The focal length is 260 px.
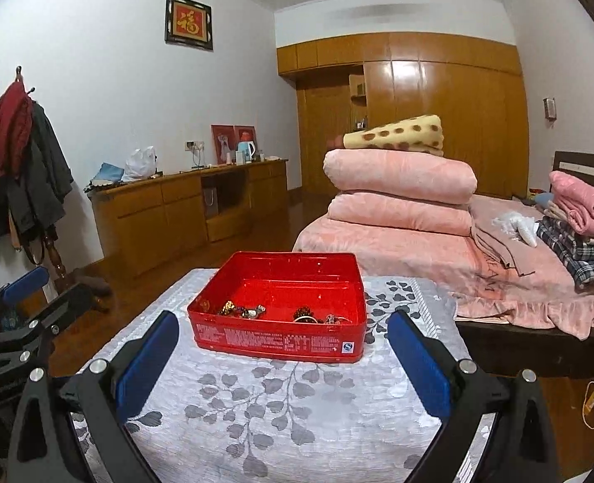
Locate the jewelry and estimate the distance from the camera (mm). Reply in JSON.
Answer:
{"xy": [241, 310], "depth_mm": 417}

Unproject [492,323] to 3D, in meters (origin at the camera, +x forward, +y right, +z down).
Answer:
(0.648, 0.671, 0.273)

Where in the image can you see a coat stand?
(20, 170)

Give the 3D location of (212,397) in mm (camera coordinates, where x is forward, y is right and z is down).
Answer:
(257, -101, 190)

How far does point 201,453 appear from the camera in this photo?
181 mm

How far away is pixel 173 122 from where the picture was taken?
1.996 m

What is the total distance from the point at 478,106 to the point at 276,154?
115.00 inches

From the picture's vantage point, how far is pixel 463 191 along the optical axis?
2.681 ft

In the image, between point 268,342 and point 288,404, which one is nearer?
point 288,404

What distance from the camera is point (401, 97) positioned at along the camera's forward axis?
2716mm

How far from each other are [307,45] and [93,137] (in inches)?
123.60

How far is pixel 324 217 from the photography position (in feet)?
3.757

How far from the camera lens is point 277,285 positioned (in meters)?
0.524

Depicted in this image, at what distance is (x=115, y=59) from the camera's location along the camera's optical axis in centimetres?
127.1

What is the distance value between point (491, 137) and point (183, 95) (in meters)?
3.573

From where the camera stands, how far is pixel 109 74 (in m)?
1.282

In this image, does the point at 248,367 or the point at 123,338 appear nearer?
the point at 248,367

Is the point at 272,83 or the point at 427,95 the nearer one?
the point at 427,95

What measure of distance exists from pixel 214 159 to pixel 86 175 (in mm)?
1412
